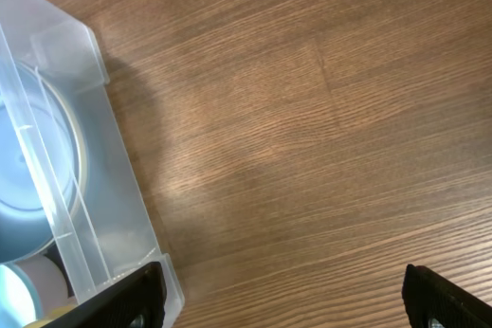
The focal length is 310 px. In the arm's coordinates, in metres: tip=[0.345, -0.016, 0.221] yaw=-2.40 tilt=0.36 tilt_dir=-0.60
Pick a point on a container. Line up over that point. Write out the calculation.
Container: pixel (96, 214)
Where the gripper would land: (311, 181)
Offset right in the picture ≈ -0.182 m
Offset up in the picture ≈ -0.022 m
Picture right, in the arm's axes = (cos(yaw), sin(yaw)) = (cos(-2.40), sin(-2.40)) = (-0.737, -0.675)
Picture up, in the arm's axes = (-sin(yaw), cos(yaw)) = (0.675, -0.737)
Move = offset right · picture right + offset up · picture up = -0.182 · (-0.737, -0.675) + (-0.022) · (0.675, -0.737) = (0.119, 0.139) m
Goal = tip + move = (0.345, -0.016) + (0.119, 0.139) = (0.464, 0.123) m
Length of the move = √(0.119² + 0.139²) = 0.183 m
Already lined up (within 0.02 m)? 0.183 ≥ 0.02, so no
